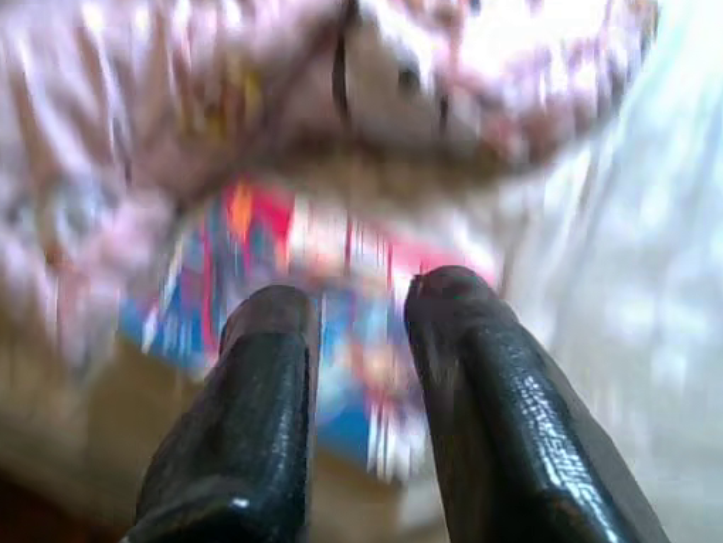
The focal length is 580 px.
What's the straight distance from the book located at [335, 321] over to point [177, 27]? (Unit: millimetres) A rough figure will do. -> 252
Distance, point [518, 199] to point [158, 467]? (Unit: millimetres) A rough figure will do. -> 408
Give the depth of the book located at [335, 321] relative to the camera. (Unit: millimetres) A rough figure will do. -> 374
